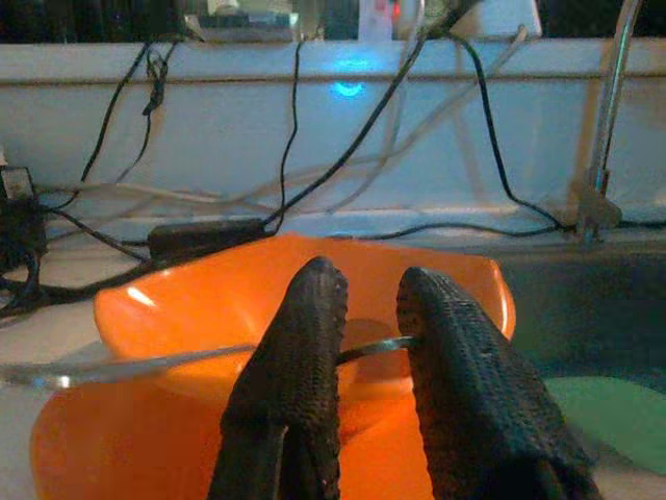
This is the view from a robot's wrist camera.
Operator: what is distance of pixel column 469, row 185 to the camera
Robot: ~0.558 m
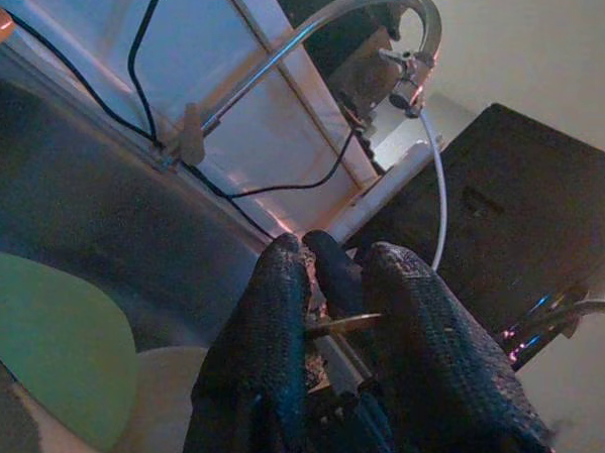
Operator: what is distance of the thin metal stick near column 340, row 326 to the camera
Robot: ~0.083 m
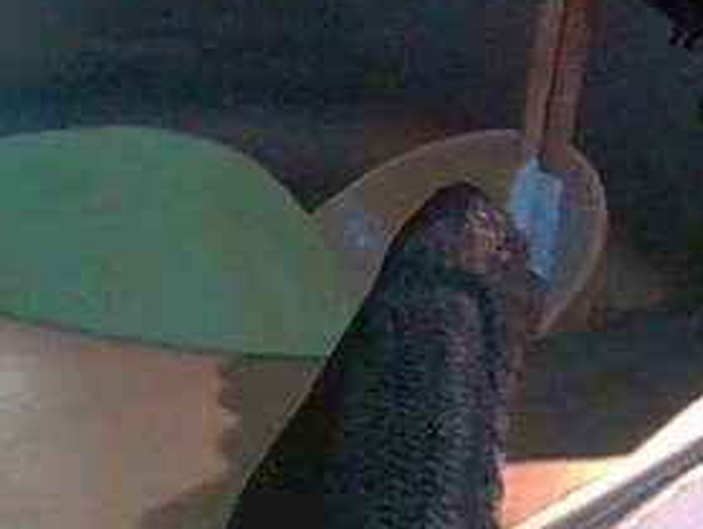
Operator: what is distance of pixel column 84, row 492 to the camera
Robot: ~0.129 m
